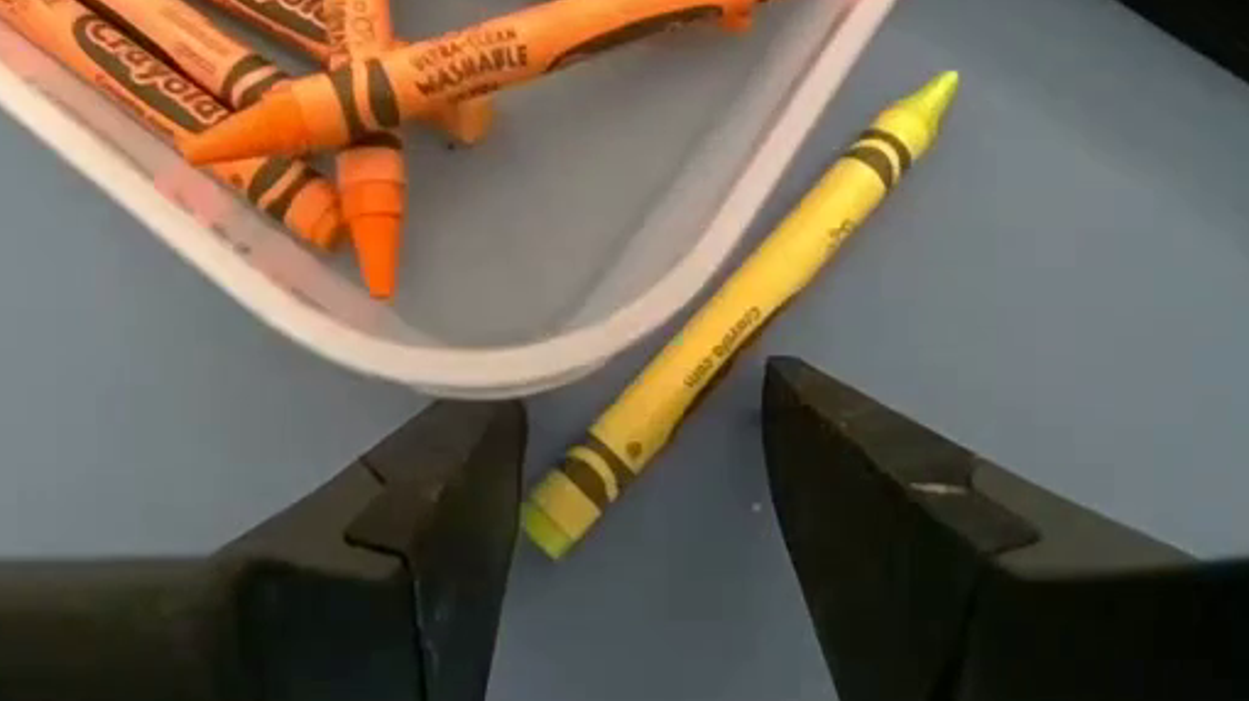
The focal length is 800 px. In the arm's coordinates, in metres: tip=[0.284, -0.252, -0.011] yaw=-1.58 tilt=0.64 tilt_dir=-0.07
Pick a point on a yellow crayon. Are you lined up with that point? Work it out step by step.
Yellow crayon: at (601, 464)
Spot straight below the gripper: (644, 414)
Error right in the image ≈ -0.006 m
Error up in the image ≈ -0.007 m
Image right, in the arm's axes = (cos(yaw), sin(yaw)) = (cos(-1.58), sin(-1.58)) = (-0.009, -1.000)
Image up, in the arm's axes = (-sin(yaw), cos(yaw)) = (1.000, -0.009)
Move = error right * image right + error up * image up = -0.006 * (-0.009, -1.000) + (-0.007) * (1.000, -0.009) = (-0.007, 0.006) m
Goal = tip + move = (0.284, -0.252) + (-0.007, 0.006) = (0.277, -0.246) m
Distance to move = sqrt((-0.007)^2 + 0.006^2) = 0.009 m
Lined up (within 0.02 m)? 0.009 < 0.02, so yes
